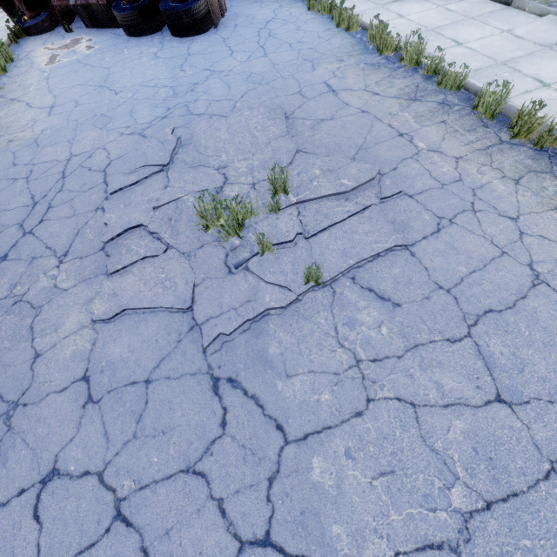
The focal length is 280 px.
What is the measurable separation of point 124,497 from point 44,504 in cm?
62

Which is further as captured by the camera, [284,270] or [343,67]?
[343,67]

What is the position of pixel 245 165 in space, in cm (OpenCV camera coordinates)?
(-48, -166, 410)

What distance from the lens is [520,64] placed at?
189 inches

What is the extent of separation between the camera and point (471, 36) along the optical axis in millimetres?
5598

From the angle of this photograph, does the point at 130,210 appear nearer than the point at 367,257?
No

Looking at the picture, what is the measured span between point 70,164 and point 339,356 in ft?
17.2

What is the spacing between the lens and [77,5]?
818 centimetres

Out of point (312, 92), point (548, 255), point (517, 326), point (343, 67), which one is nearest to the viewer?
point (517, 326)

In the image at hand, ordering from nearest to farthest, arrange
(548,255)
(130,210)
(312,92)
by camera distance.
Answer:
(548,255) → (130,210) → (312,92)

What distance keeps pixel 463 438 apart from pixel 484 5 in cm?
920

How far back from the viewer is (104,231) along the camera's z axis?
12.0ft

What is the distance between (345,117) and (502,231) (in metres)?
2.89

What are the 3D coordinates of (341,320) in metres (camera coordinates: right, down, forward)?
(0.60, 0.40, 2.65)

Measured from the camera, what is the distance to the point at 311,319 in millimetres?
2684

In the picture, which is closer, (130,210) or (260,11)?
(130,210)

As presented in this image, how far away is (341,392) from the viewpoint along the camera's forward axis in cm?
231

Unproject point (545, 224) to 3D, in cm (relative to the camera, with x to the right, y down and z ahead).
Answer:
(286, -58, 299)

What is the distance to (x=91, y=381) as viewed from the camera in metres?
2.59

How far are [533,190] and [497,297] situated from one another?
5.45ft

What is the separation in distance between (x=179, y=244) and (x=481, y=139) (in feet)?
14.1

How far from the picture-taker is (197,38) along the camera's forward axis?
7.21 meters

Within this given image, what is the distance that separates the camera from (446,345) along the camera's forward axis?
2424mm
